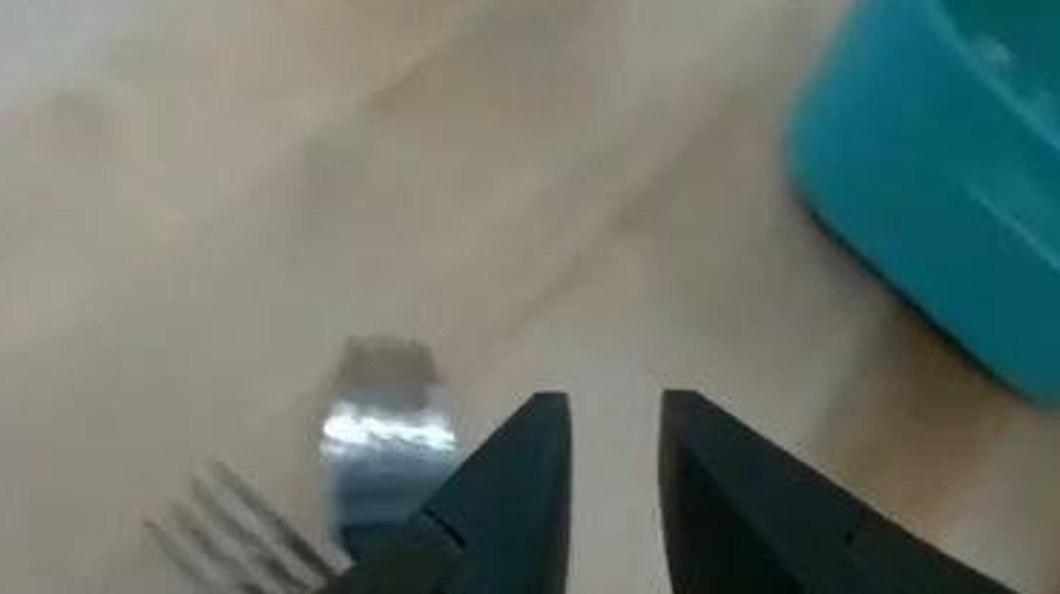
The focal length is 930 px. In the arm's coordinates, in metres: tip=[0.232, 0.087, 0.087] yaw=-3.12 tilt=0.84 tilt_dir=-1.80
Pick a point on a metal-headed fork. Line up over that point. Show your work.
Metal-headed fork: at (389, 446)
Going straight down, the gripper lands at: (467, 566)
Offset right in the image ≈ -0.019 m
Offset up in the image ≈ 0.022 m
Image right, in the arm's axes = (cos(yaw), sin(yaw)) = (cos(-3.12), sin(-3.12)) = (-1.000, -0.022)
Image up, in the arm's axes = (-sin(yaw), cos(yaw)) = (0.022, -1.000)
Move = offset right × image right + offset up × image up = -0.019 × (-1.000, -0.022) + 0.022 × (0.022, -1.000) = (0.019, -0.022) m
New position = tip + move = (0.232, 0.087) + (0.019, -0.022) = (0.251, 0.065) m
Length of the move = √(0.019² + (-0.022)²) = 0.029 m
Lined up to begin with (within 0.02 m)? 0.029 ≥ 0.02, so no
